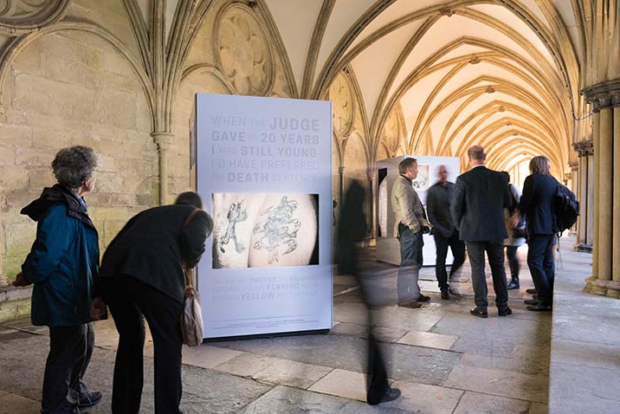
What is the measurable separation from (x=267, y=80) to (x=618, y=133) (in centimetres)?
746

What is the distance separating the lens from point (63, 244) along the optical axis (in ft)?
7.89

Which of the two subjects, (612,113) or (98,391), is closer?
(98,391)

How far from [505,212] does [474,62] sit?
12.8 m

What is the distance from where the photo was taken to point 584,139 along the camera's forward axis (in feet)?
37.0

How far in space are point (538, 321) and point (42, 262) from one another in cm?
441

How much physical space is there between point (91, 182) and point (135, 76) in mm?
5396

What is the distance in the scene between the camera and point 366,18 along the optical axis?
11754 millimetres

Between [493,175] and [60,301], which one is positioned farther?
[493,175]

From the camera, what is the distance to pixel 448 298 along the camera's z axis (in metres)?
6.07

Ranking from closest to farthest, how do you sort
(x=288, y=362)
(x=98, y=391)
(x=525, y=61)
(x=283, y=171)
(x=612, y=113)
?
(x=98, y=391), (x=288, y=362), (x=283, y=171), (x=612, y=113), (x=525, y=61)

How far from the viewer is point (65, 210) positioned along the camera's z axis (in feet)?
7.99

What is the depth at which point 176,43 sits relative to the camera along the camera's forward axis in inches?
309

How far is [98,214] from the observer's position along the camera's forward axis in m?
6.84

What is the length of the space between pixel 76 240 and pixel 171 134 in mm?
5624

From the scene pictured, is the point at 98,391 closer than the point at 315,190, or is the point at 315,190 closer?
the point at 98,391

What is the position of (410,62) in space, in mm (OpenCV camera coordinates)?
(3272, -4716, 15625)

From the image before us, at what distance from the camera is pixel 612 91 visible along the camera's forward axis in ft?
17.0

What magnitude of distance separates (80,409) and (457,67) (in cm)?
1789

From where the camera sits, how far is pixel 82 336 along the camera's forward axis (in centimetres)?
253

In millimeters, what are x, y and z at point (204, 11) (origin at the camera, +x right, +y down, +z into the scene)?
(-1833, -3399, 8303)

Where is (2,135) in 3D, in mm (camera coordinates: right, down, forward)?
(-3584, -831, 5523)

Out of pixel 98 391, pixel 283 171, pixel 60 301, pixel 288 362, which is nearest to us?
pixel 60 301
